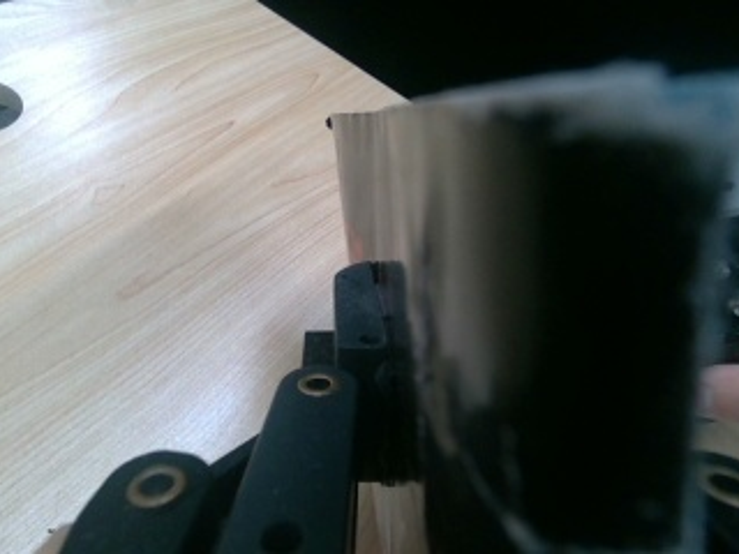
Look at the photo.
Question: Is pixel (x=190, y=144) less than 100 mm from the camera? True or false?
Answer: false

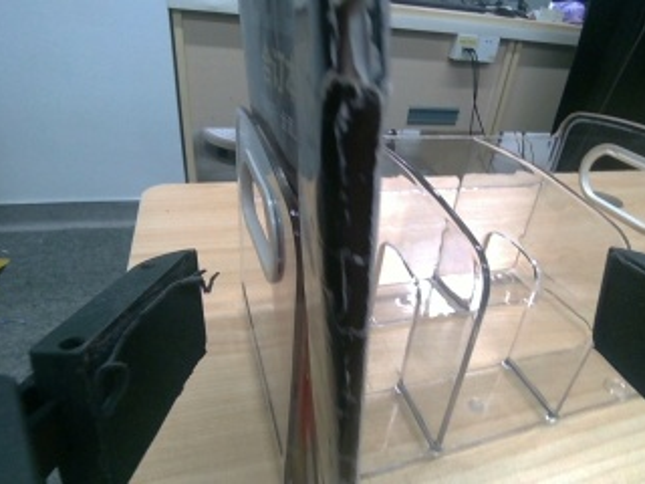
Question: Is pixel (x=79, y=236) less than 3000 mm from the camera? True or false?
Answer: true

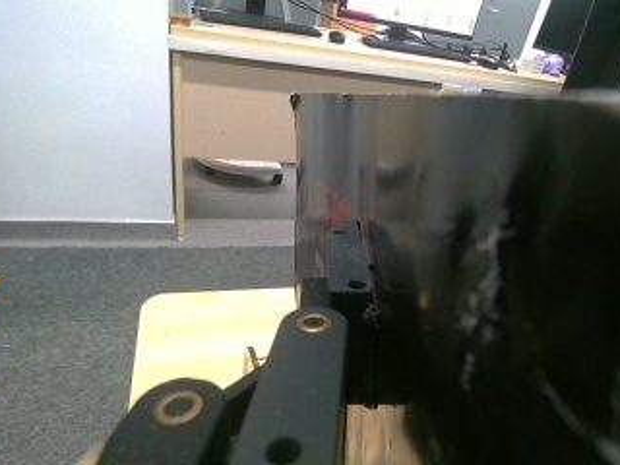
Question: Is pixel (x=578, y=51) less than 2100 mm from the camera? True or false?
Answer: true

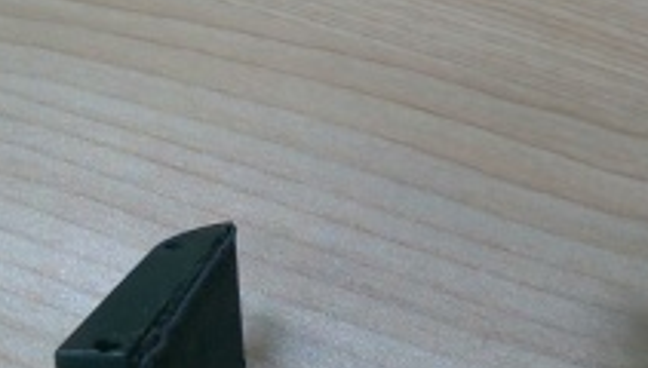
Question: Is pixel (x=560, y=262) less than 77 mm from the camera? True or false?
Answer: false

